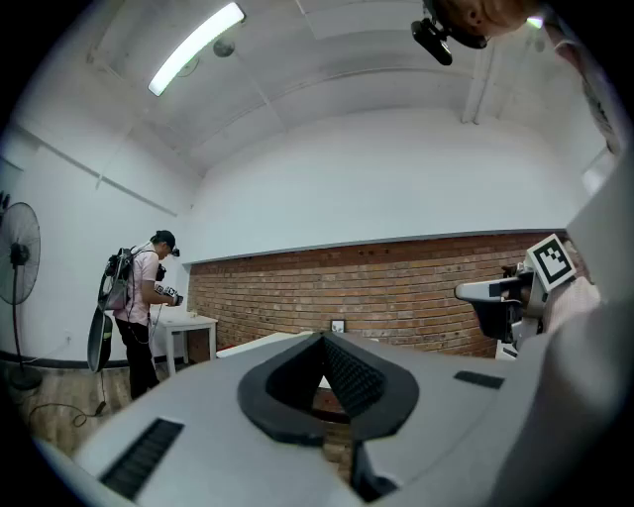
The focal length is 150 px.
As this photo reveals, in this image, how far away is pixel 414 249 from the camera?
998mm

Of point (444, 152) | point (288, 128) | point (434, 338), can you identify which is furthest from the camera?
point (288, 128)

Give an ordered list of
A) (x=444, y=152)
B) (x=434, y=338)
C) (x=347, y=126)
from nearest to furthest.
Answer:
(x=434, y=338) → (x=444, y=152) → (x=347, y=126)

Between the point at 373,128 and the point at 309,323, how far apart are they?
1983 mm

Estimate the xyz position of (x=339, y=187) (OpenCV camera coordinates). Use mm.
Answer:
(155, -557, 1160)

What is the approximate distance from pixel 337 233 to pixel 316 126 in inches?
60.02

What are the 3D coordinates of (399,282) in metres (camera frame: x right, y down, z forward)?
(0.561, 0.196, 0.977)

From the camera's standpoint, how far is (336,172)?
1.212 meters

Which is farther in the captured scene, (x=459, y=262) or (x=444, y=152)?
(x=444, y=152)

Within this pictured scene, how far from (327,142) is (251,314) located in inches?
75.25

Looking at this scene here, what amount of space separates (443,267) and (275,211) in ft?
4.733

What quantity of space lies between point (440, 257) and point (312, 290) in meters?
1.003

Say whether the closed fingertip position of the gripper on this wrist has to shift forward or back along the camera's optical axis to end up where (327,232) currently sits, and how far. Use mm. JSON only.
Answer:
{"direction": "forward", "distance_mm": 981}

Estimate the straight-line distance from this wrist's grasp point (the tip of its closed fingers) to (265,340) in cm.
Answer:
103.6

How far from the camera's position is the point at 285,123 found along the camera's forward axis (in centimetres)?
156.8

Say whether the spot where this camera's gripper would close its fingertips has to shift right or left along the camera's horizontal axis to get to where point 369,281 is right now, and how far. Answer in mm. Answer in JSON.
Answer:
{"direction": "right", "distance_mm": 352}

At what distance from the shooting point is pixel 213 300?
1.482 m

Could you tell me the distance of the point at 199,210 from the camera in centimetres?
184.2

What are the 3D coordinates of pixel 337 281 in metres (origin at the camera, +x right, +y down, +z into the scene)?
(0.128, 0.204, 1.121)

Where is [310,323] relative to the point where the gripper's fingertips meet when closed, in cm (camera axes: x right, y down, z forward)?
(-8.5, 47.7, 98.6)

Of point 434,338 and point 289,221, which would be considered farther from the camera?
point 289,221

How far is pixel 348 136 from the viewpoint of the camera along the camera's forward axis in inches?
51.30

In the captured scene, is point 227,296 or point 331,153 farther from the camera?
point 227,296

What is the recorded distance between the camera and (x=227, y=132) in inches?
62.88

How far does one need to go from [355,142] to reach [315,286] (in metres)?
1.429

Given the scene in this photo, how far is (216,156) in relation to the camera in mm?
1950

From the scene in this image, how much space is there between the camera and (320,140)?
1407 millimetres
